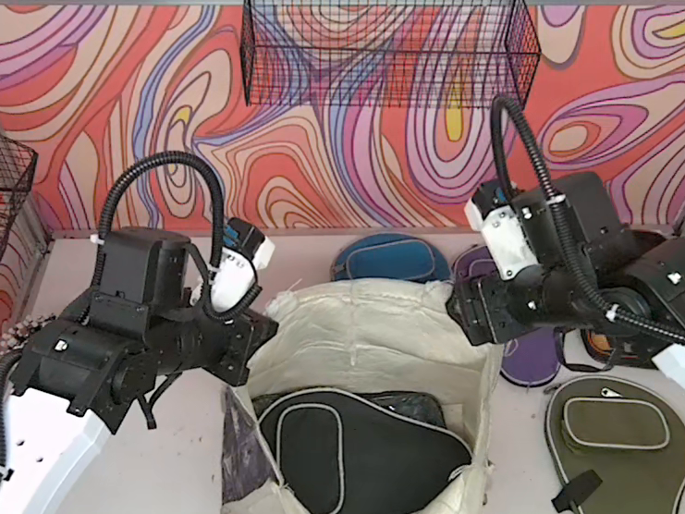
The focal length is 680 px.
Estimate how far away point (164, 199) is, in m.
1.207
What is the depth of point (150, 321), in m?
0.529
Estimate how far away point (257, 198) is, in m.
1.204
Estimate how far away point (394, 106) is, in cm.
109.3
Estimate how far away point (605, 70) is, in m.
1.031
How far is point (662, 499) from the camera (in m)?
0.893
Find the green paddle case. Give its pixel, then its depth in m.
(604, 423), 0.981 m
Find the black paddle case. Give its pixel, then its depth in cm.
(356, 467), 83.4 cm
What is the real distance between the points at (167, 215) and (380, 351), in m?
0.567
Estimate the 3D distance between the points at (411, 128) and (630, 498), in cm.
64.0
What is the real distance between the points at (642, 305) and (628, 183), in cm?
81.9
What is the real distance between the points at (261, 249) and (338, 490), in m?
0.335
